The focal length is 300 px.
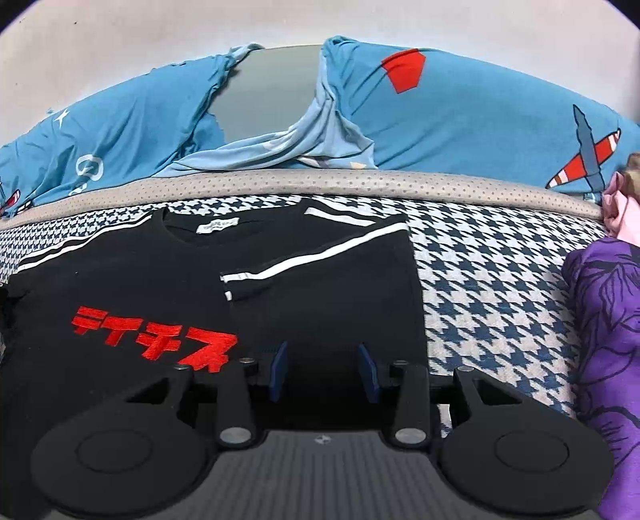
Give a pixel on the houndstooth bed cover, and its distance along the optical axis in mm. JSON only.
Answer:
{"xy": [480, 288], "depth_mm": 212}

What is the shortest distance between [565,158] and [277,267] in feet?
1.33

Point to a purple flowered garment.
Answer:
(604,340)

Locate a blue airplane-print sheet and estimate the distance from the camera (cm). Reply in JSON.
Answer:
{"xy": [460, 120], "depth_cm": 28.7}

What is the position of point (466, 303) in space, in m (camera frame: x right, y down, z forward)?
(0.107, 0.019, 0.204)

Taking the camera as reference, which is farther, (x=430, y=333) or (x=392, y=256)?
(x=392, y=256)

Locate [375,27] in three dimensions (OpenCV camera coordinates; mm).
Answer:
(70, -331, 287)

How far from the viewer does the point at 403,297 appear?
19.4 cm

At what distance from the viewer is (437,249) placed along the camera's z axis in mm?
244

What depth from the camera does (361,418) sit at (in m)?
0.14

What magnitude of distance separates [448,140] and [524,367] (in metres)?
0.26

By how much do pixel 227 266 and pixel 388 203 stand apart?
0.17m

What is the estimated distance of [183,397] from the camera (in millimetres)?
69

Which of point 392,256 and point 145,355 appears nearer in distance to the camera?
point 145,355

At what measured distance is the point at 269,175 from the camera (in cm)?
31.4

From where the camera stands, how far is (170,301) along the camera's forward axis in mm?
208

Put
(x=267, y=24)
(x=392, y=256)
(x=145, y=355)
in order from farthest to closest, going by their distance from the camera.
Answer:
(x=267, y=24), (x=392, y=256), (x=145, y=355)

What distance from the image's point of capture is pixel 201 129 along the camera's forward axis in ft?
1.02

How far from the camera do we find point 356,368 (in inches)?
6.51

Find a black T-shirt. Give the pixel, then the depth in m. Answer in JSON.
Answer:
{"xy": [140, 280], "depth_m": 0.223}

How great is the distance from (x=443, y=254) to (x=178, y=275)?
0.22 metres
